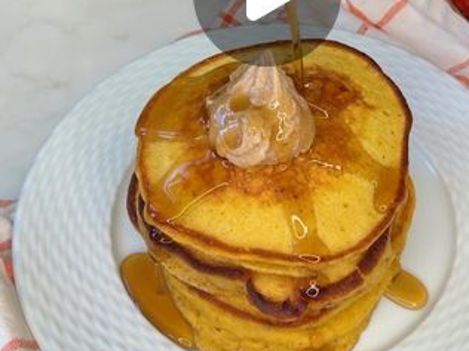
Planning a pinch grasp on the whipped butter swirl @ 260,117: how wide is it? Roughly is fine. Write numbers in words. five centimetres
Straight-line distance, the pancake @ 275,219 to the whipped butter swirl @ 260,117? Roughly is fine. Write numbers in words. five centimetres
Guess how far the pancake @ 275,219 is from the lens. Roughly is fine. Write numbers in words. seventy-five centimetres
